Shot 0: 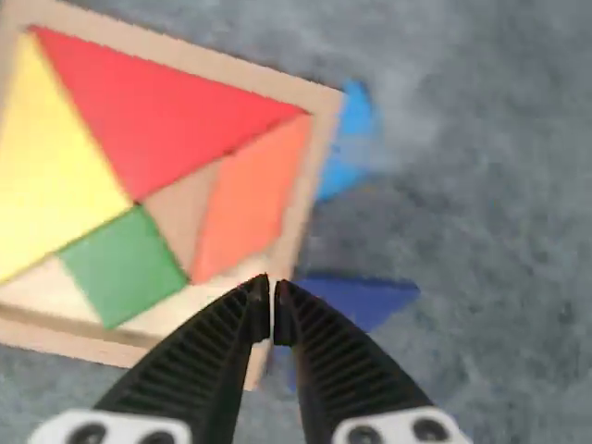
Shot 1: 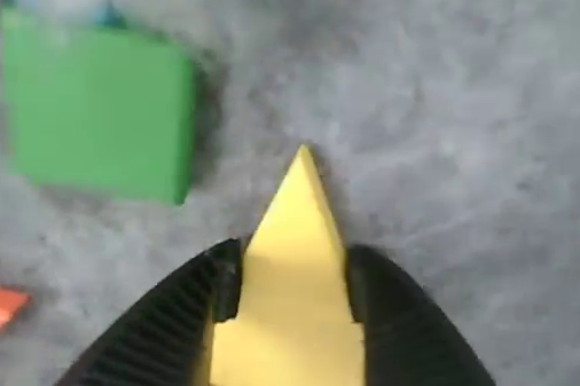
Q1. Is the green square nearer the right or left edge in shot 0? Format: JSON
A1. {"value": "left"}

